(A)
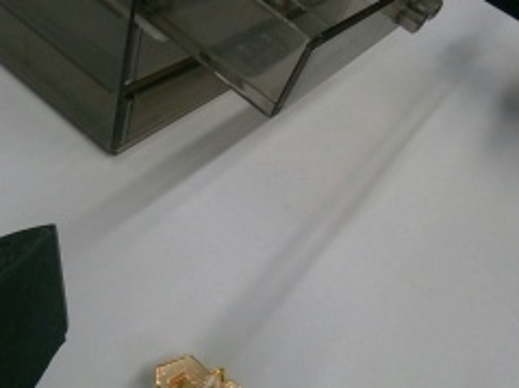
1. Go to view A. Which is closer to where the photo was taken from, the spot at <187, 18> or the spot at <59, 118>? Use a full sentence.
Out of the spot at <187, 18> and the spot at <59, 118>, closest to the camera is the spot at <187, 18>.
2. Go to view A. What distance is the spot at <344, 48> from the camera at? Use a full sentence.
The distance from the camera to the spot at <344, 48> is 0.172 m.
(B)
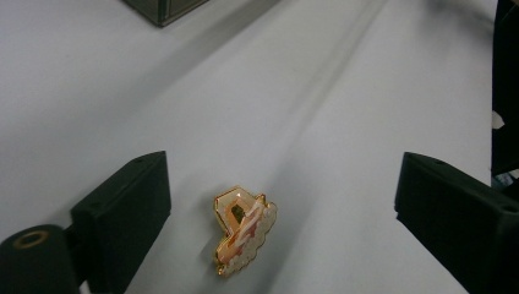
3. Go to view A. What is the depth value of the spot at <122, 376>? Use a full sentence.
In camera coordinates, the spot at <122, 376> has a depth of 0.160 m.
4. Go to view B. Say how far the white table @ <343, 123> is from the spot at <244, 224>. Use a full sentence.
Taking depth into account, the white table @ <343, 123> and the spot at <244, 224> are 0.102 m apart.
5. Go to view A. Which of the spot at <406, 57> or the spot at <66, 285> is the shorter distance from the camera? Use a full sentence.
Weighing the spot at <406, 57> against the spot at <66, 285> for camera distance, the nearer is the spot at <66, 285>.
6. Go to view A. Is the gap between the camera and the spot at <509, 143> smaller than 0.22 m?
no
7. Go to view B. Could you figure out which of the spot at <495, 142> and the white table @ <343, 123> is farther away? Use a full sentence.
Given the spot at <495, 142> and the white table @ <343, 123>, the farther one from the lens is the spot at <495, 142>.
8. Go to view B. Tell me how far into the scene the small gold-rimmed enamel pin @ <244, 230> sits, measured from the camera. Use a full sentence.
From where the picture was taken, the small gold-rimmed enamel pin @ <244, 230> is about 0.112 m away.
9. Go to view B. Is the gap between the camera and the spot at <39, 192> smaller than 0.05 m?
no
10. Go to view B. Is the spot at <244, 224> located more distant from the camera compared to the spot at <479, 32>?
no
